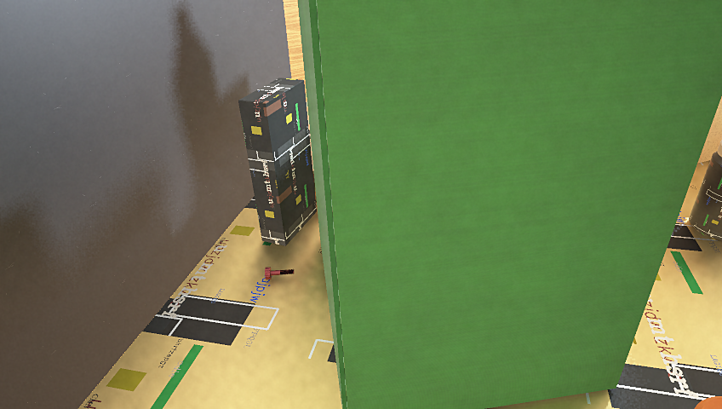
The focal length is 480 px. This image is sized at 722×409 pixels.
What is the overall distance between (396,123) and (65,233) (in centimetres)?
47.6

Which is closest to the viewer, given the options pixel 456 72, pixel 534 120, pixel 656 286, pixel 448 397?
pixel 456 72

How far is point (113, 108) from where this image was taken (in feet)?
2.02

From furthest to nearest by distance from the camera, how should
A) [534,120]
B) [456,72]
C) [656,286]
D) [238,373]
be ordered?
[656,286], [238,373], [534,120], [456,72]

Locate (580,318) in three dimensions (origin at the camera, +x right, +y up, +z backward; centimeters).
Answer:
(16.6, -8.6, -36.3)

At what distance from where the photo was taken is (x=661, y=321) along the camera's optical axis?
1.585 ft

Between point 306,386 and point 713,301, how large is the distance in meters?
0.43

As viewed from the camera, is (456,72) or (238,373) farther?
(238,373)

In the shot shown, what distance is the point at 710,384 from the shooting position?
0.42m

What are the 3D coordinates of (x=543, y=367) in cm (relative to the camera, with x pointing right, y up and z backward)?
(14.7, -13.1, -38.7)

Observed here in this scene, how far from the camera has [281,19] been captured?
1.11 metres

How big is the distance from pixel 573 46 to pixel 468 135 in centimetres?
7.0

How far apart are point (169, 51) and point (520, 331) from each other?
0.63m

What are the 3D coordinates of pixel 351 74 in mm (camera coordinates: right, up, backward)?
(-5, 66, -244)

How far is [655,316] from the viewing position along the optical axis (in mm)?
490

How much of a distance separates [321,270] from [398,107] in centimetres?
34.8

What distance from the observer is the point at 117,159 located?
63.2 cm

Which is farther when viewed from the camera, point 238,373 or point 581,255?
point 238,373

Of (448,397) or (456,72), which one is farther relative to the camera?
(448,397)

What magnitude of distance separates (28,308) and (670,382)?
0.64 meters

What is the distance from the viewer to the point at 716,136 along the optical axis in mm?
754

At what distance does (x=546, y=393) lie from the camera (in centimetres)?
40.5

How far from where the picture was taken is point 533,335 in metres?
0.36
